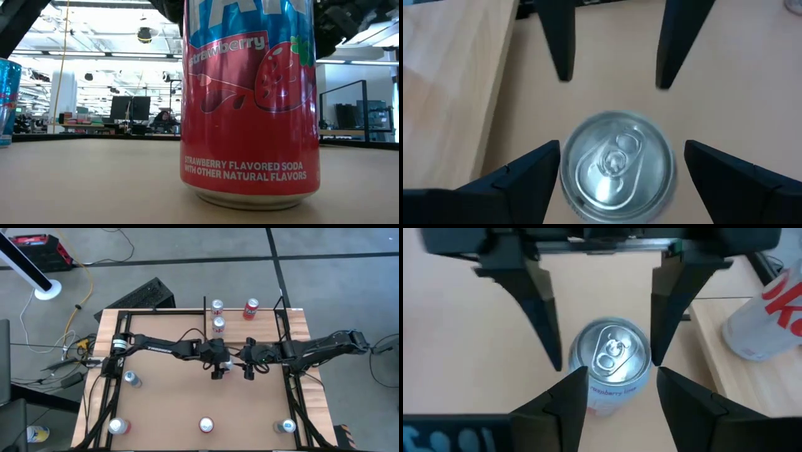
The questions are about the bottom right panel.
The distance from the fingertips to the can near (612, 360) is 0.033 meters.
